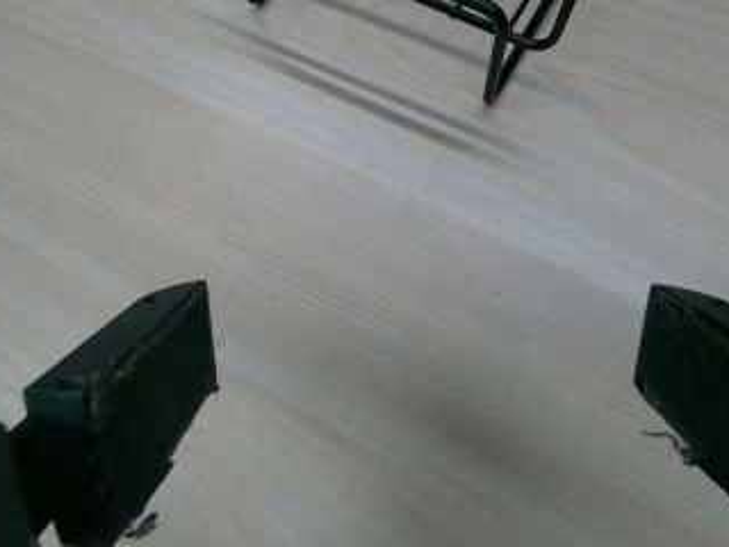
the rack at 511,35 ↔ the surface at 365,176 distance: 7 centimetres
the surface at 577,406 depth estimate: 15 centimetres
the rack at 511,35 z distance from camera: 15 centimetres
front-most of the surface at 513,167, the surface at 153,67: the surface at 513,167
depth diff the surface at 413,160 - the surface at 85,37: -3 centimetres
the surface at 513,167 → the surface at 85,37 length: 19 centimetres
